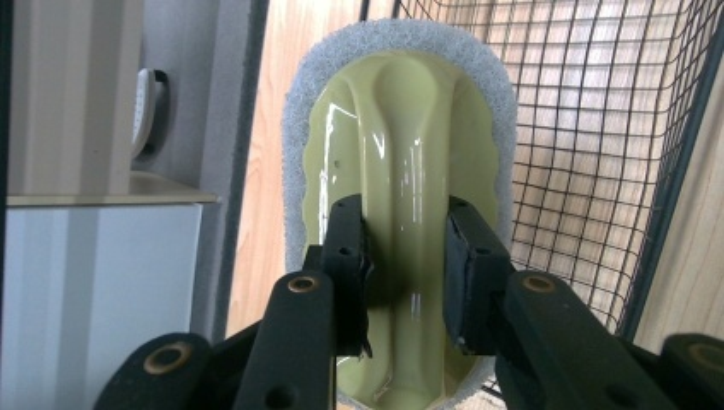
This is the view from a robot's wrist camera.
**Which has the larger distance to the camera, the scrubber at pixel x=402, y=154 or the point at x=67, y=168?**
It's the point at x=67, y=168.

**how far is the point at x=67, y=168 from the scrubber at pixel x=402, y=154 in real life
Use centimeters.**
approx 133.4 centimeters

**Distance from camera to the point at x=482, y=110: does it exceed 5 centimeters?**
Yes.

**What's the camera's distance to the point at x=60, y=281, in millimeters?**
I'd estimate 1084 millimeters.

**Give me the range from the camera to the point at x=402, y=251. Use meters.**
It's 0.091 meters away.

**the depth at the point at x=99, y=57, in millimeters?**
Roughly 1107 millimeters from the viewpoint.

